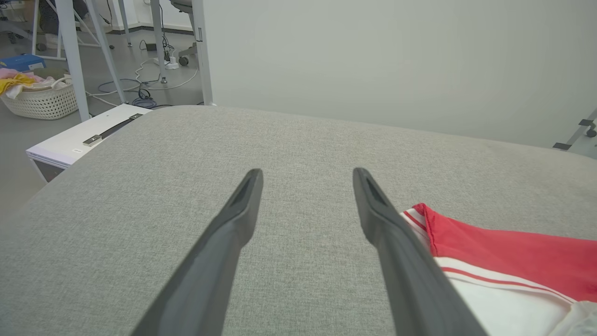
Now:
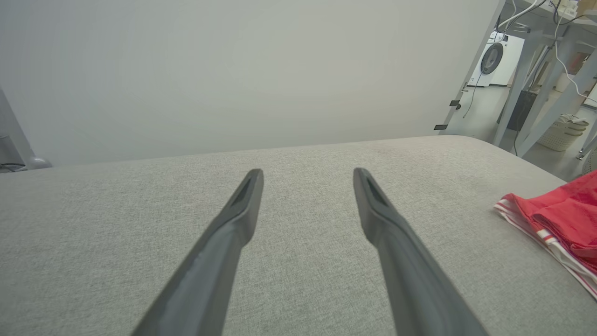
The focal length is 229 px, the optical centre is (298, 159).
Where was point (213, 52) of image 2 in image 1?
[354, 41]
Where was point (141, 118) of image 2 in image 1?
[286, 87]
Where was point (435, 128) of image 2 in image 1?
[555, 145]
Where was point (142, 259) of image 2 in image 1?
[320, 166]
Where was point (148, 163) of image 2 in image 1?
[304, 117]
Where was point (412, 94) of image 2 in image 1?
[537, 104]
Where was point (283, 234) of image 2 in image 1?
[407, 177]
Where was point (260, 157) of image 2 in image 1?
[383, 129]
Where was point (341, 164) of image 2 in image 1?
[453, 147]
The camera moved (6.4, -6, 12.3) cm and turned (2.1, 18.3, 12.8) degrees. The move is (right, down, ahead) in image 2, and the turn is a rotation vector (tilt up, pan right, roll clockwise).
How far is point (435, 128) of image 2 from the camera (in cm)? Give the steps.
In image 1: (555, 145)
Lens distortion: too large to triangulate
Estimated depth ~ 79.7 cm
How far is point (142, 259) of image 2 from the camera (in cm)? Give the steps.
In image 1: (320, 166)
Lens distortion: small
Corrected for the turn = (320, 166) rotated by (-2.1, -18.3, -12.8) degrees = (249, 178)
Parallax in x = 249 - 142 = 107 px
Pixels from centre = 249 - 298 = -49 px
Depth = (focal length * move right - pixels from centre * move ahead) / parallax = (229 * 6.4 - (-49) * 12.3) / 107 = (1465.6 - (-602.7)) / 107 = 2068.3 / 107 = 19.3 cm
